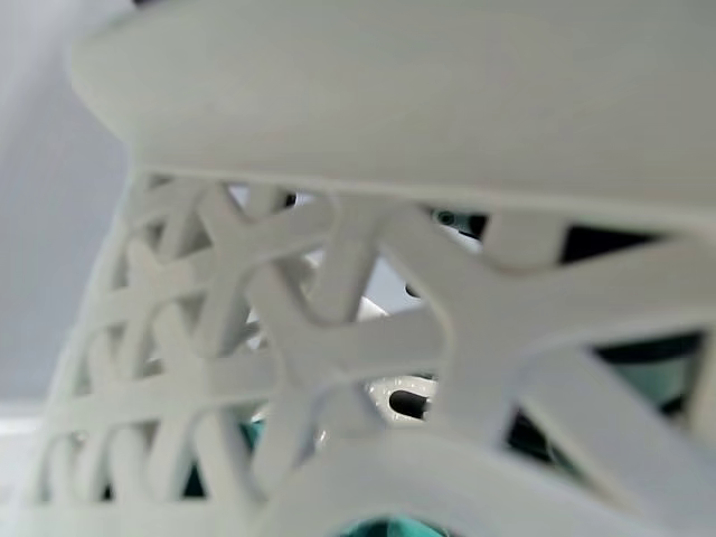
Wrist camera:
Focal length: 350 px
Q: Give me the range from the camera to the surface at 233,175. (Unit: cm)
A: 12.7 centimetres.
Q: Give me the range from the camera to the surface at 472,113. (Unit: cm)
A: 9.0 centimetres.
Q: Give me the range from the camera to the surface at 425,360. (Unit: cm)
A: 7.0 centimetres.
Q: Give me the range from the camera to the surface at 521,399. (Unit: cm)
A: 6.4 centimetres.
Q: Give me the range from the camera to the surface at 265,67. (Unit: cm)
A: 10.5 centimetres.
